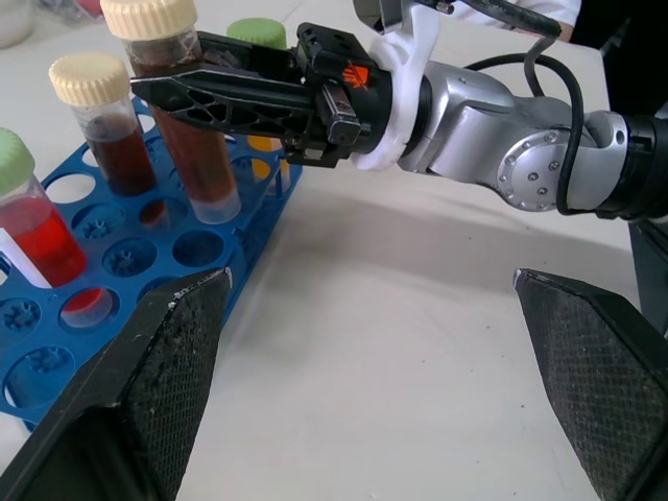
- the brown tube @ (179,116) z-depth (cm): 17.5
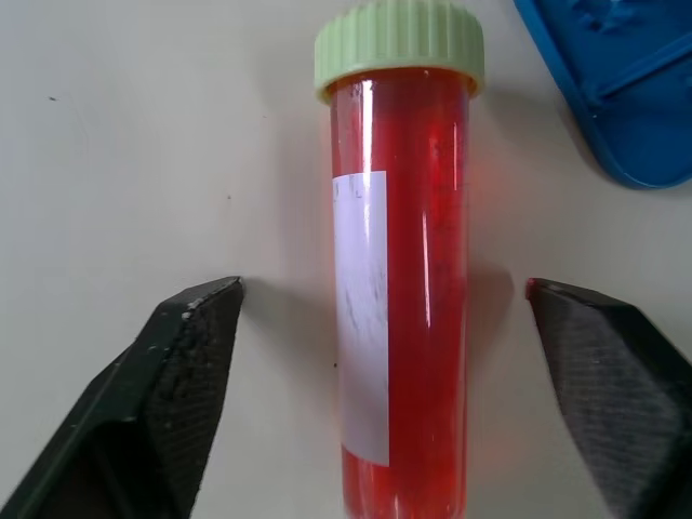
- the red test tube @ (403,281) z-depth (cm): 8.2
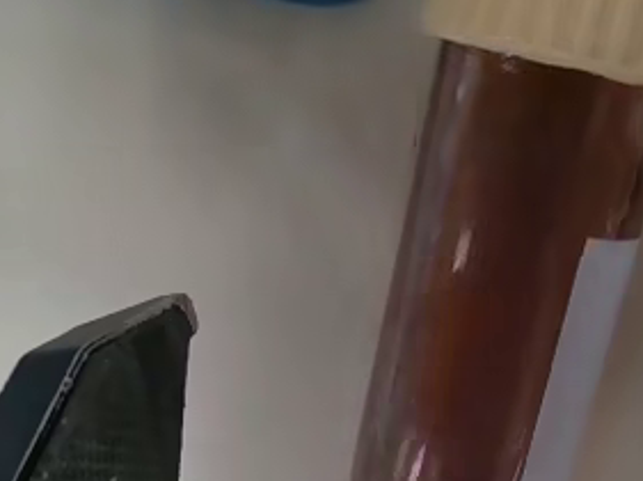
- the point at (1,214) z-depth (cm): 15.4
